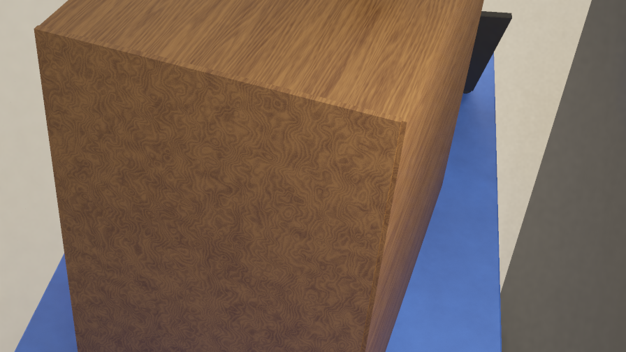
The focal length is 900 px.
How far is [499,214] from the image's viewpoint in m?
2.363

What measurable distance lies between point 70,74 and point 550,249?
109.0 cm

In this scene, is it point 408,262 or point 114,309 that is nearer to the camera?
point 114,309

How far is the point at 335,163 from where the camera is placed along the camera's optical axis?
0.623 meters

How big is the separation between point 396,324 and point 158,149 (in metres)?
0.440

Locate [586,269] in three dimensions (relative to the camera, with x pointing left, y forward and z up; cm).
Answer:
(-39.1, 129.2, -13.4)

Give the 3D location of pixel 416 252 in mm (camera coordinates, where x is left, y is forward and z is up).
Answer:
(-121, 1052, -89)

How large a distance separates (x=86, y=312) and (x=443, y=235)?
0.481 m

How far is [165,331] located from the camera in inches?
31.52

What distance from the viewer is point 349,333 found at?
72.5cm

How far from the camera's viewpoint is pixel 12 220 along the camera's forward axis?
86.68 inches

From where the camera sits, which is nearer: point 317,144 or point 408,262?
point 317,144

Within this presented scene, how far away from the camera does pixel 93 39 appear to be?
632 mm

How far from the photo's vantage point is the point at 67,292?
1007 millimetres

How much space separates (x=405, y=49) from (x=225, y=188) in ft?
0.549

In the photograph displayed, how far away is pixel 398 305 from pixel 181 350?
0.276m

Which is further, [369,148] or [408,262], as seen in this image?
[408,262]

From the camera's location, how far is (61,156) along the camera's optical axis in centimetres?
70.6

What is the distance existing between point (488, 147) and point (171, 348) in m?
0.626

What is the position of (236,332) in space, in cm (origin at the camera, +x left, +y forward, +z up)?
(6.5, 77.0, -13.4)

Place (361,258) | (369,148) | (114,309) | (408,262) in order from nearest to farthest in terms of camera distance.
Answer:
(369,148), (361,258), (114,309), (408,262)

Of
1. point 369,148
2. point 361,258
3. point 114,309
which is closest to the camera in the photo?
point 369,148

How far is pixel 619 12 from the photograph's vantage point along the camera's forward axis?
1.329m
